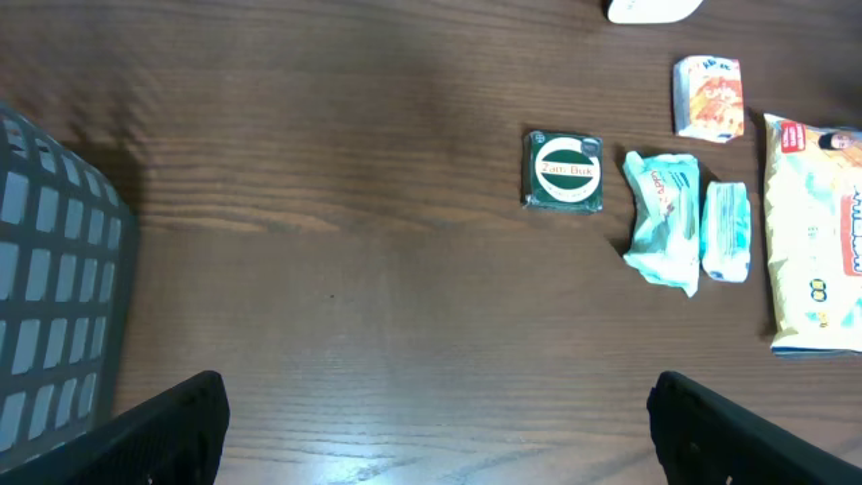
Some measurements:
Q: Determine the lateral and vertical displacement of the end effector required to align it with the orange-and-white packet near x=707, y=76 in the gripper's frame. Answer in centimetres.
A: Right by 24.8cm, up by 3.6cm.
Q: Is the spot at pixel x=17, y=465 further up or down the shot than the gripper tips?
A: Down.
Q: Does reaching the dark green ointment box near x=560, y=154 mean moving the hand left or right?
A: Right.
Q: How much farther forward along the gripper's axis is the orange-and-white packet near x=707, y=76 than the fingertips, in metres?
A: 0.350m.
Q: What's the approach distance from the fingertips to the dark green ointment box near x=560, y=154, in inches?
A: 11.6in.
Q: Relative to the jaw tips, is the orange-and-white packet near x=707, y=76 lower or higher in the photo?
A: Higher.
